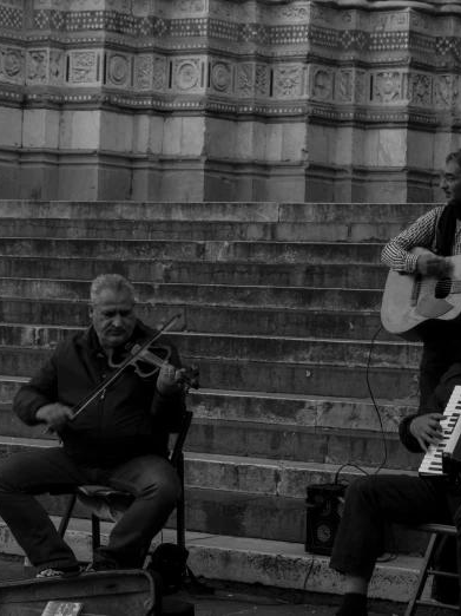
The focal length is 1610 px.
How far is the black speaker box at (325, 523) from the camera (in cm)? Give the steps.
Edge pixels: (327, 481), (313, 554)
Physical size ~ 35.5 cm
Size in pixels = sqrt((327 - 313)**2 + (554 - 481)**2) = 74 px
Distance from the camera = focal length * physical size / size in pixels = 1610 * 35.5 / 74 = 772.4 cm
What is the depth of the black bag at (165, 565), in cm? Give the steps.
Edge pixels: (167, 542), (167, 594)
Physical size ~ 23.4 cm
Size in pixels = 594 - 542 = 52 px
Distance from the camera = focal length * physical size / size in pixels = 1610 * 23.4 / 52 = 724.5 cm
